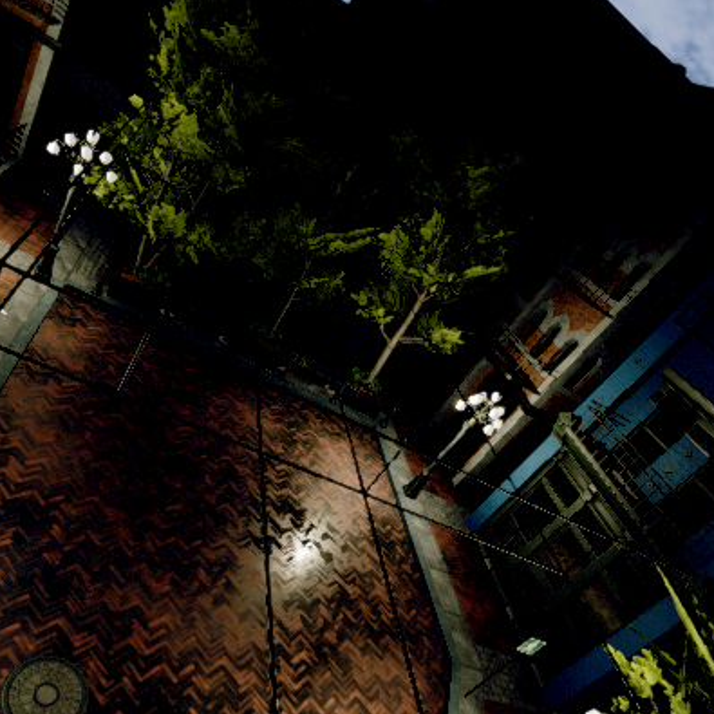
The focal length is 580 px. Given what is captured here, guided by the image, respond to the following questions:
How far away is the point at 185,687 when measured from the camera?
24.7 ft

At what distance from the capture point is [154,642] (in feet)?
25.7

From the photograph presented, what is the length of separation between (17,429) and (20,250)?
21.6ft

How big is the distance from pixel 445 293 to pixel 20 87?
44.7 feet

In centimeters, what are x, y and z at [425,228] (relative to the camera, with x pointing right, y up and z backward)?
(161, 304, -1501)

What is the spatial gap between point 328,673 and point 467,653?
3.74 metres

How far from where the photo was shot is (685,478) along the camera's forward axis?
12196 mm

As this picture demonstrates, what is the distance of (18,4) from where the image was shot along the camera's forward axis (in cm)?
1492

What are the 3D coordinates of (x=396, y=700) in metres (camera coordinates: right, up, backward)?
(0.69, -6.09, -9.65)

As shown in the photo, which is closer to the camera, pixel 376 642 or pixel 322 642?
pixel 322 642

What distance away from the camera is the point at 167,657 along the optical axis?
305 inches

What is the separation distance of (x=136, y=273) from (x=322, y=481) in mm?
7278

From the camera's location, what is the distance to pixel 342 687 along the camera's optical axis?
30.1ft

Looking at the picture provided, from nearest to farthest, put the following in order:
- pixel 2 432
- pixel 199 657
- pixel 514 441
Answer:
pixel 199 657
pixel 2 432
pixel 514 441

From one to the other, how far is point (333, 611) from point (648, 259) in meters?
12.0

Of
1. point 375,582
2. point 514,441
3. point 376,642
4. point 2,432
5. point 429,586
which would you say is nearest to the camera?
point 2,432

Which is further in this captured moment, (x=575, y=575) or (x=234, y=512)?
(x=575, y=575)

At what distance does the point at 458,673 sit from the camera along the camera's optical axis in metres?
10.9

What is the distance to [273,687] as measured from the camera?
2.62 metres

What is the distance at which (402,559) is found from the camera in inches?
522

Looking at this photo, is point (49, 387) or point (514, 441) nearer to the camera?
point (49, 387)

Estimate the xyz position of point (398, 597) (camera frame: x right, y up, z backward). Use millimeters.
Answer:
(868, -5222, -12029)

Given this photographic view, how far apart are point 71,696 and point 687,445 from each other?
1220 cm
